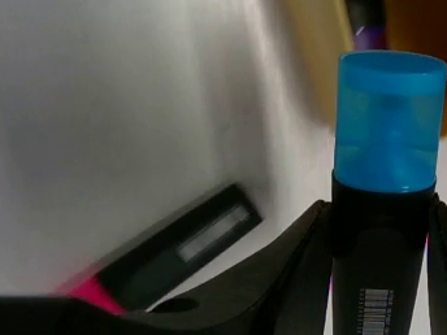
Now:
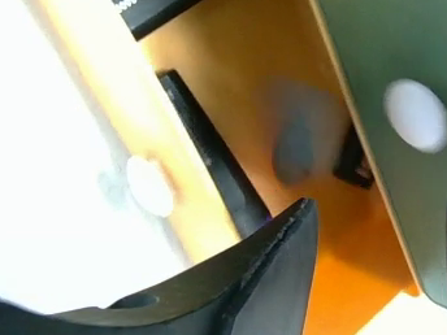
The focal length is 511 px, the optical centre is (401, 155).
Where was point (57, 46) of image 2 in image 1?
out of view
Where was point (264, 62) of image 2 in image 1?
out of view
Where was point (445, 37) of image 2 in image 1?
out of view
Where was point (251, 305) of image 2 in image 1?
on the gripper
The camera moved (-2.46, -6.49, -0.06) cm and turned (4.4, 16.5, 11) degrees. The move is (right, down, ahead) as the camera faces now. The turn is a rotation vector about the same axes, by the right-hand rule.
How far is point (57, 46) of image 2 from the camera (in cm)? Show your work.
Same point in image 1: out of view, so can't triangulate
Estimated depth: about 18.1 cm
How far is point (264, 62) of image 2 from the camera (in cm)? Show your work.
Same point in image 1: out of view, so can't triangulate
Estimated depth: about 23.1 cm
